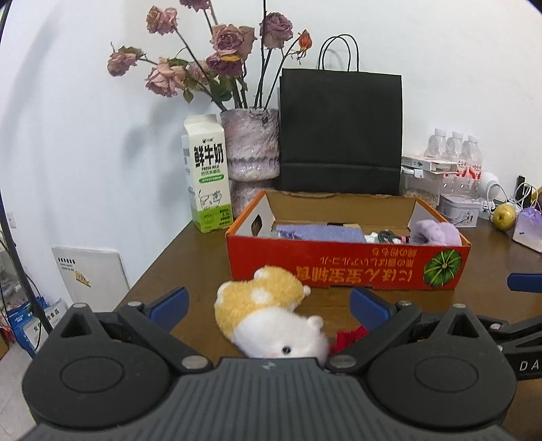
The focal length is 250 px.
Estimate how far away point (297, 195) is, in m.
0.50
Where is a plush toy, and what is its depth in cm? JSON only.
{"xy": [254, 314], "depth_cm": 20.5}
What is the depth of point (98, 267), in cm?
77.6
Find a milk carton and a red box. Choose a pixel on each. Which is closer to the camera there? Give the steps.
Milk carton: at (204, 143), depth ≈ 44.3 cm
Red box: at (318, 264), depth ≈ 30.0 cm
Depths: 30.0 < 44.3
Closer: red box
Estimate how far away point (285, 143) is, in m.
0.48
